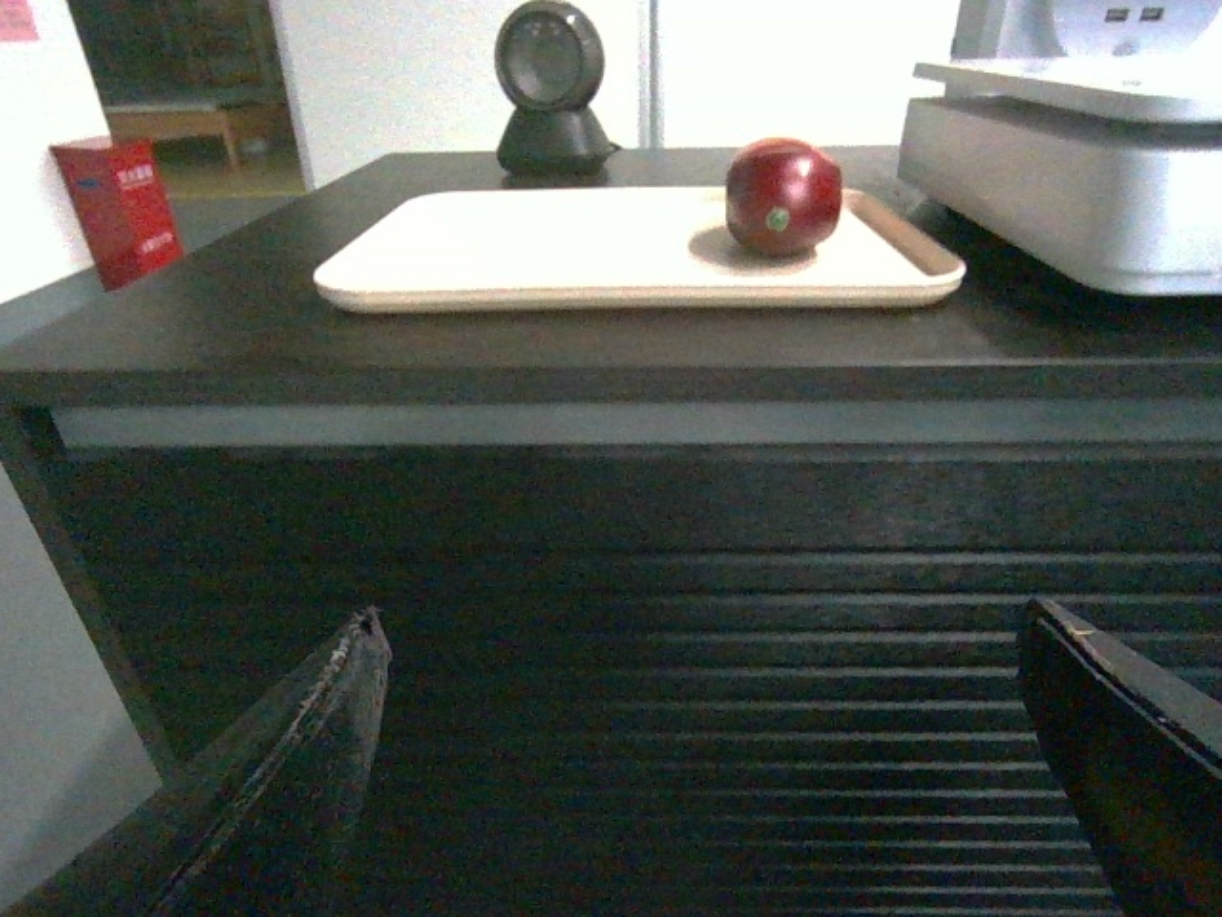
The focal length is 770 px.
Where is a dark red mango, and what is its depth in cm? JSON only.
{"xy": [779, 193], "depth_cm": 38.1}
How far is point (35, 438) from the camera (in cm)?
32.2
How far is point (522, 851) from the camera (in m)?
0.432
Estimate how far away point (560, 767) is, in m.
0.396
